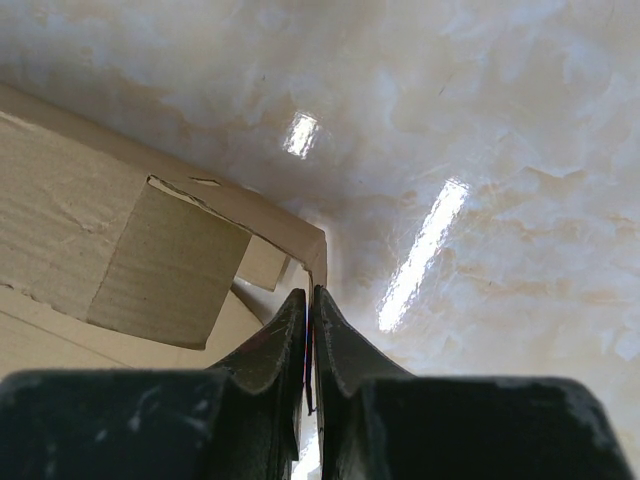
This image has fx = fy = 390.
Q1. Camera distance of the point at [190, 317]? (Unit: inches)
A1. Approx. 5.1 inches

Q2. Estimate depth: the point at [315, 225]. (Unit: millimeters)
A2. Approx. 211 millimeters

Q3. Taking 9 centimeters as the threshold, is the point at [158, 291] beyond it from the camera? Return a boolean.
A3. True

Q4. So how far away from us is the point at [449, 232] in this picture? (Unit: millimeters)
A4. Approx. 204 millimeters

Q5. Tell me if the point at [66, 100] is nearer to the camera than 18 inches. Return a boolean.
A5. True

